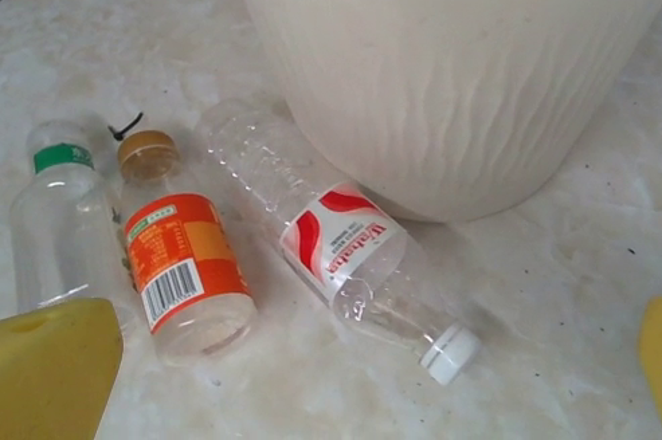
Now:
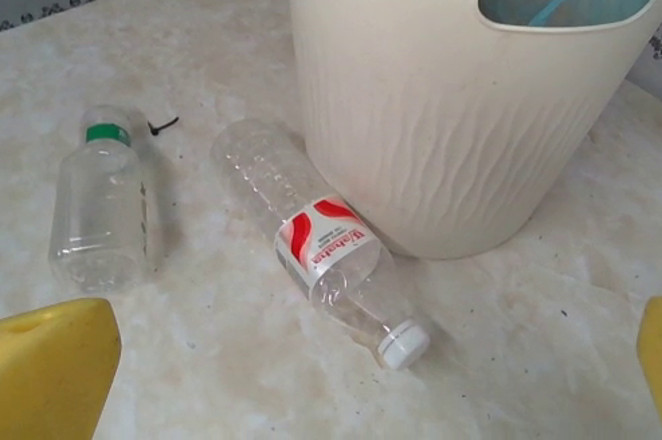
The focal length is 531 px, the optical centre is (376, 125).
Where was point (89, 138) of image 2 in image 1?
[39, 168]
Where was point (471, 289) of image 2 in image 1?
[521, 245]
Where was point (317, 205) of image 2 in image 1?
[324, 199]
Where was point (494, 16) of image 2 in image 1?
out of view
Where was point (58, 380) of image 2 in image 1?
on the gripper
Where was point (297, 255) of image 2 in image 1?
[308, 265]
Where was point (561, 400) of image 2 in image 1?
hidden
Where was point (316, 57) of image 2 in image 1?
[275, 25]
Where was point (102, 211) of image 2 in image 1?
[71, 258]
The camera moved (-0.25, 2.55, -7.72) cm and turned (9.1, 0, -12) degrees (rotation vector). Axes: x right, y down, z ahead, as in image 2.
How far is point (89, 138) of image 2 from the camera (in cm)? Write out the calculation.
Same point in image 1: (39, 168)
Lens distortion: small
Without the rotation = (39, 168) rotated by (-9.1, 0, 12) degrees = (23, 181)
Disparity in x = 23 - 89 = -66 px
Pixels from centre = 23 - 376 = -353 px
Depth = (focal length * move right - pixels from centre * move ahead) / disparity = (531 * (-0.25) - (-353) * (-7.72)) / (-66) = (-132.75 - 2725.16) / (-66) = -2857.91 / (-66) = 43.3 cm
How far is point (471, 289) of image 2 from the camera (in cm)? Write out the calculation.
Same point in image 1: (521, 245)
Lens distortion: small
Without the rotation = (521, 245) rotated by (-9.1, 0, 12) degrees = (490, 367)
Disparity in y = 367 - 289 = 78 px
Pixels from centre = 367 - 125 = 242 px
Depth = (focal length * move down - pixels from centre * move ahead) / disparity = (531 * 2.55 - 242 * (-7.72)) / 78 = (1354.05 - (-1868.24)) / 78 = 3222.29 / 78 = 41.3 cm
